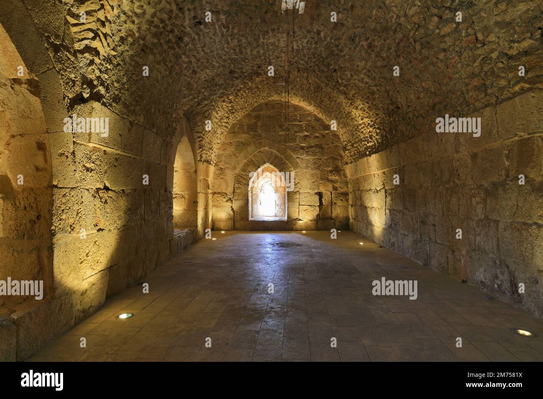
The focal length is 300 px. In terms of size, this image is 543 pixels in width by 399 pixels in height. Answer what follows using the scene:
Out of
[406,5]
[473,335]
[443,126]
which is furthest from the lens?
[443,126]

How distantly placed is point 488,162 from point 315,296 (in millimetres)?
2613

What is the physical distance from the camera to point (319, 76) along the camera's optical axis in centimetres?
674

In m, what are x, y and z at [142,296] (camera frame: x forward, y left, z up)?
(3.58, 1.54, -1.16)

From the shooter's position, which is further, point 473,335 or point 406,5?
point 406,5

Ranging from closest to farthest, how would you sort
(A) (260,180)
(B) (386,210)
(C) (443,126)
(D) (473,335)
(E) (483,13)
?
(D) (473,335) → (E) (483,13) → (C) (443,126) → (B) (386,210) → (A) (260,180)

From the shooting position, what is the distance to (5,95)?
2432 millimetres

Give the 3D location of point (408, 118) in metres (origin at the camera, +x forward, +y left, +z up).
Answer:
(5.30, -2.42, 1.44)

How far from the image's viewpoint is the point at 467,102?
3.80m

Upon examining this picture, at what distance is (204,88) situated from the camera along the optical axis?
6215 millimetres

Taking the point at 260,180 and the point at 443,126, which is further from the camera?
the point at 260,180

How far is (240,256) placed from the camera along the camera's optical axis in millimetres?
5723

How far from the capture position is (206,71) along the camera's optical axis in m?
5.69

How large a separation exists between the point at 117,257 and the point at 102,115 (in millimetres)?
1663

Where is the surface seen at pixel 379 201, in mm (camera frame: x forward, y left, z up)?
(7137, -2577, -55)

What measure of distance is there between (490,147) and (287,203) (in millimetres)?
6485

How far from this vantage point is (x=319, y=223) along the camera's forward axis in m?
9.66

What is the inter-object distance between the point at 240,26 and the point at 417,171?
392 centimetres

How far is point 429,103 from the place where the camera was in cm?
456

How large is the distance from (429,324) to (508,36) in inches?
115

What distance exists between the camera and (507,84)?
3.18 m

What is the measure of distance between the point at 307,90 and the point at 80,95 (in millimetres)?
6011
